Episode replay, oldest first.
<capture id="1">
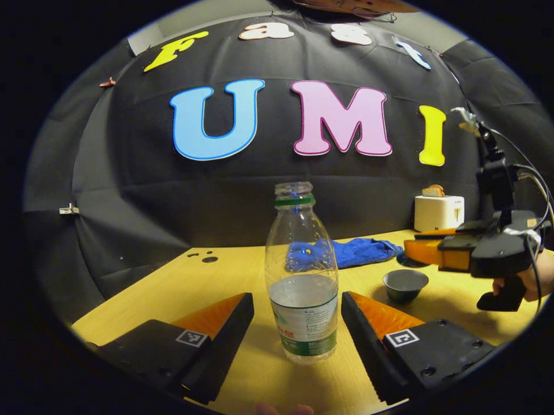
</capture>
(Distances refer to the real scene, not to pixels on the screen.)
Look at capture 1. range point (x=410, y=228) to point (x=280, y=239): 78.9 centimeters
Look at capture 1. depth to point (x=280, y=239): 13.5 centimeters
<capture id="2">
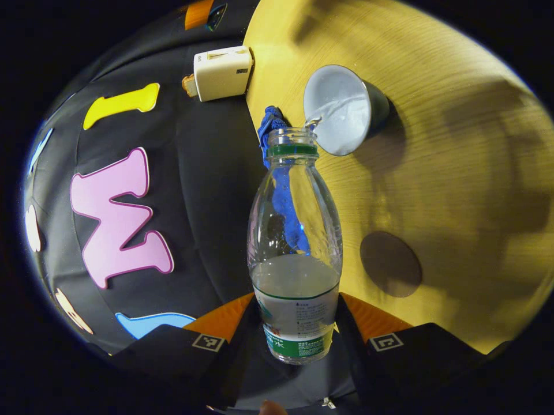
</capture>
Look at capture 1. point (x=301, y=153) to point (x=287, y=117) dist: 14.0 centimeters
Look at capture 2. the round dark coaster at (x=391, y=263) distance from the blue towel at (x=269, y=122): 31.7 centimeters
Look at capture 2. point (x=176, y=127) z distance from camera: 44.6 centimeters
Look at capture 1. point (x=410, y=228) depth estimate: 66.2 centimeters
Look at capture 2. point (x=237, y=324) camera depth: 8.3 centimeters
